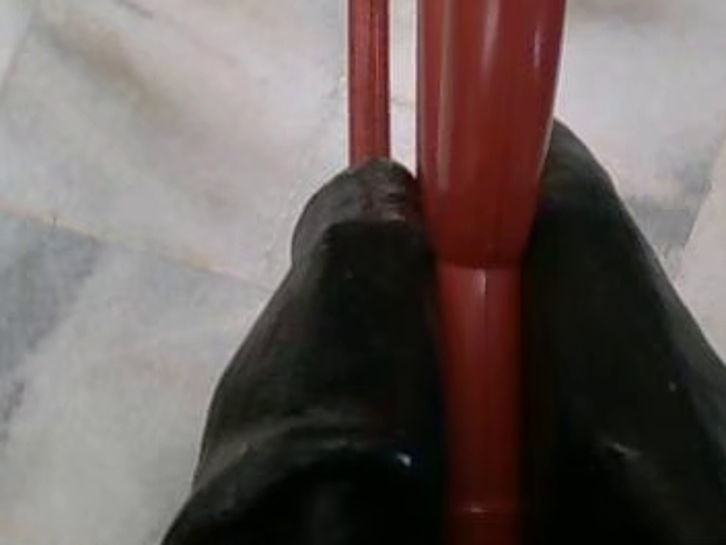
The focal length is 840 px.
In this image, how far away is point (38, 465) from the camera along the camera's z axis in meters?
0.686

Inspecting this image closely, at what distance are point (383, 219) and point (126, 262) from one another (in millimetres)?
656

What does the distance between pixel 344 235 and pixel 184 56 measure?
686 mm

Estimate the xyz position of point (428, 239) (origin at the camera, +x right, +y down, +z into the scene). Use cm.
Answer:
(0.6, -0.3, 7.1)

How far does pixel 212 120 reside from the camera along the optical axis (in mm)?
704

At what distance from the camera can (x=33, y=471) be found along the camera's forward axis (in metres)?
0.686

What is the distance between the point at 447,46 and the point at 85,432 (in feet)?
2.222

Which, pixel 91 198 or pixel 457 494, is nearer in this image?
pixel 457 494

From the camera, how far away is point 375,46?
122 mm

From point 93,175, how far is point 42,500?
10.55 inches

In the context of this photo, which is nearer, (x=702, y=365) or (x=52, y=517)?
(x=702, y=365)

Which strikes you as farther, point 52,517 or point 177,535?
point 52,517

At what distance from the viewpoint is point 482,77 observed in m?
0.063

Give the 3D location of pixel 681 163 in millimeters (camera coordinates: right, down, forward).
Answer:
(261, -91, 662)

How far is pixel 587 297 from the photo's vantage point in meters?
0.063

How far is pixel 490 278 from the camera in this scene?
0.225 feet

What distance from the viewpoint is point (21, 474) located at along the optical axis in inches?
27.05

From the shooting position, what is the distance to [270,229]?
68.7cm

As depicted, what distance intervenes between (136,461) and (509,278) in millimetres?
655

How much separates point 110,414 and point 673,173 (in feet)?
1.636

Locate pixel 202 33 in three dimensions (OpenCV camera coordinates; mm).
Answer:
(-137, -205, 714)
